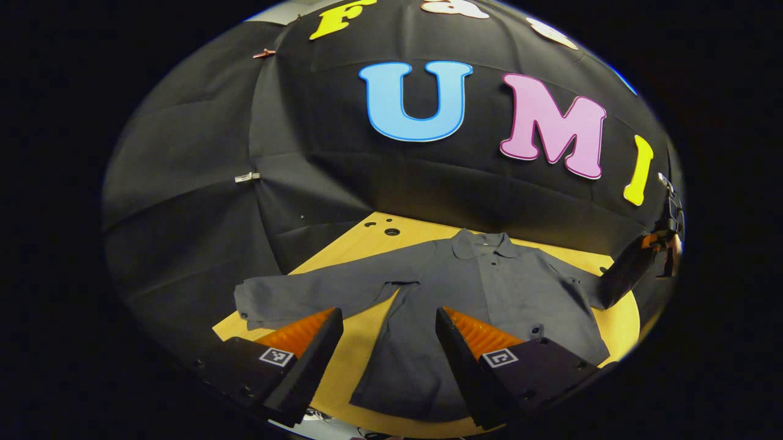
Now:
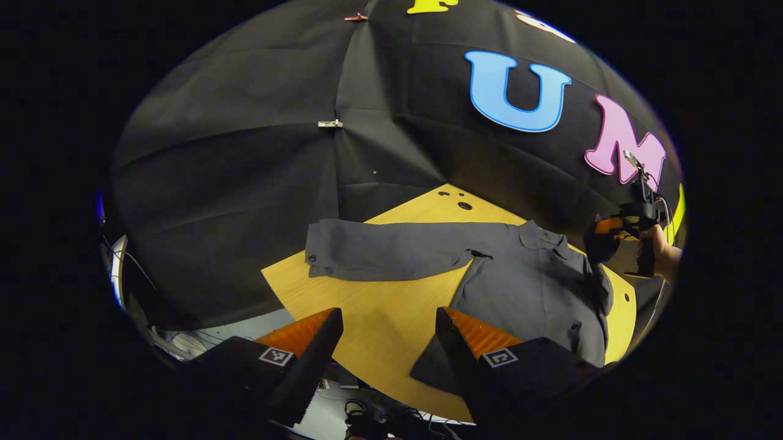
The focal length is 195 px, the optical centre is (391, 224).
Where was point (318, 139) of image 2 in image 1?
[241, 194]
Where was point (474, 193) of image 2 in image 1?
[403, 215]
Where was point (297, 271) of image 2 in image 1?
[238, 326]
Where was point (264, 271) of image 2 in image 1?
[214, 328]
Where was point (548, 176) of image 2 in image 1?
[468, 179]
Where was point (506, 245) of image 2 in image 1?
[435, 264]
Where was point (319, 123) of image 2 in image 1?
[236, 179]
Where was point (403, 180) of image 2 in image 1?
[331, 218]
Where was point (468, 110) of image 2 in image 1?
[370, 133]
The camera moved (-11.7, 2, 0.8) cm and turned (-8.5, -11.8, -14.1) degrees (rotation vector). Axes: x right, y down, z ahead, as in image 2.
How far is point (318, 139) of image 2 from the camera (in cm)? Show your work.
Same point in image 1: (241, 194)
Lens distortion: too large to triangulate
Depth by eye ≈ 64.9 cm
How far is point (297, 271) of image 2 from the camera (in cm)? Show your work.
Same point in image 1: (238, 326)
Lens distortion: too large to triangulate
Depth by eye ≈ 33.2 cm
